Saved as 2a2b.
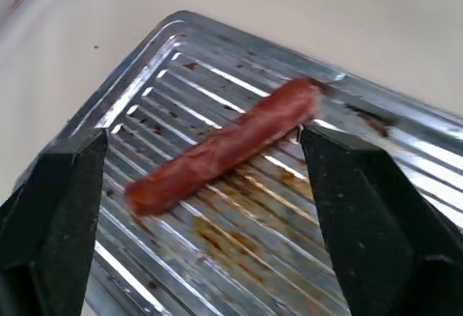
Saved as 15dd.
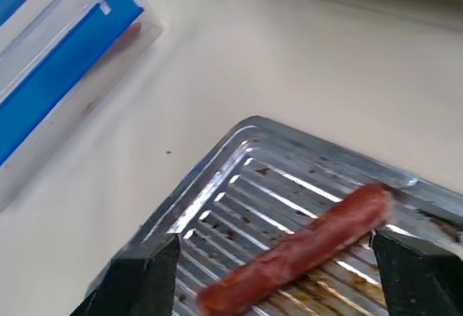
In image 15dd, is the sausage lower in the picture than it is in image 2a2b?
yes

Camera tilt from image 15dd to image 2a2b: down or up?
down

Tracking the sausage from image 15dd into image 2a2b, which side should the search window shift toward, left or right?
left

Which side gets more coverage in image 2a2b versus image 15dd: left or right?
right

